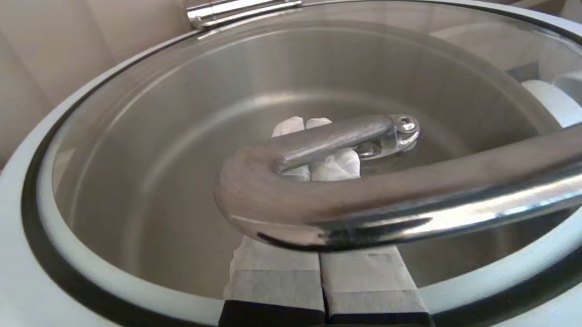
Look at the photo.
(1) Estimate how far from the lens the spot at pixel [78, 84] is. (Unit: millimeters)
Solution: Maybe 403 millimeters.
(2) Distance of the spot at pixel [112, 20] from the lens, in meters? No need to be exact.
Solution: It's roughly 0.37 meters from the lens.
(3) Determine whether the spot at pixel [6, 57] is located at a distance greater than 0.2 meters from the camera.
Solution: yes
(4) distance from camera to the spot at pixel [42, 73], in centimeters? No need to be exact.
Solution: It's about 38 centimeters away.
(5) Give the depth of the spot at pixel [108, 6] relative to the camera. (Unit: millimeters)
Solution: The camera is 362 millimeters from the spot at pixel [108, 6].
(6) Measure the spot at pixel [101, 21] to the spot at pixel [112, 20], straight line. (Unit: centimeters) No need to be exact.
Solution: The distance is about 1 centimeter.
